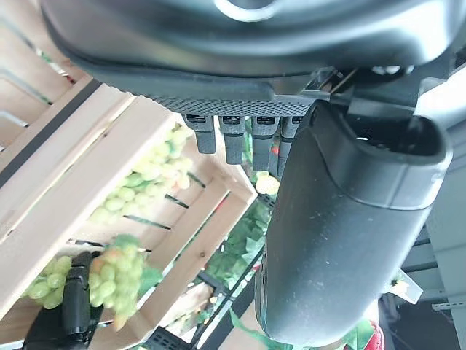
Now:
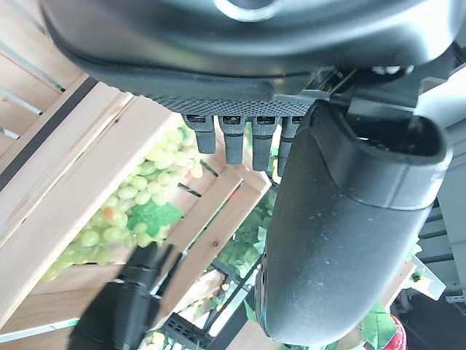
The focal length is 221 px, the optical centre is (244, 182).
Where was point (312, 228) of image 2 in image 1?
on the gripper
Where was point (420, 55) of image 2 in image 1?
on the gripper
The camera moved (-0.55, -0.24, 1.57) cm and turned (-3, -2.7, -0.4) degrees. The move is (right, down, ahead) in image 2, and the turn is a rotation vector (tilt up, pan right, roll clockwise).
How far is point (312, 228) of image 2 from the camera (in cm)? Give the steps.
Match in image 1: it moves with the camera, so can't triangulate
Estimated depth ≈ 6.9 cm
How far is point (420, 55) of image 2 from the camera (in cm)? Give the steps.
Match in image 1: it moves with the camera, so can't triangulate
Estimated depth ≈ 4.7 cm
